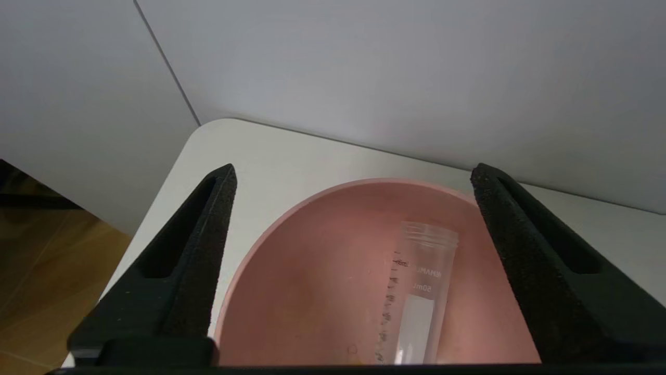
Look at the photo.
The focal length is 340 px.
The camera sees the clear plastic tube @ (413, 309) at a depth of 19.3 cm.
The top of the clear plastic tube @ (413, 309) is 4.5 cm above the tabletop.
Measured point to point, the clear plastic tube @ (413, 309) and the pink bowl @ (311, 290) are 6.0 cm apart.
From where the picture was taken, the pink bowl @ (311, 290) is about 19.5 cm away.
